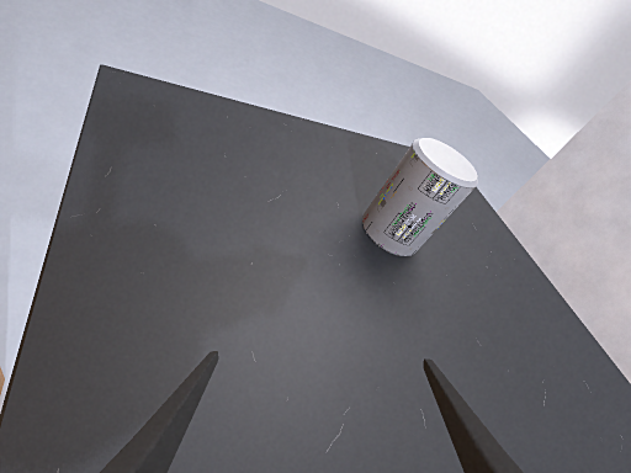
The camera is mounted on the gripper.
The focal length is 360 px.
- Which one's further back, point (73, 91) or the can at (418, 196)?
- point (73, 91)
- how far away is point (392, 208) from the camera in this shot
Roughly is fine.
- 364mm
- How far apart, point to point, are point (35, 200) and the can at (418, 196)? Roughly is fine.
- 1426mm
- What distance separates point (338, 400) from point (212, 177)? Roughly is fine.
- 236mm
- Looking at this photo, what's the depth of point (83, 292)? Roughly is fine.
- 233mm
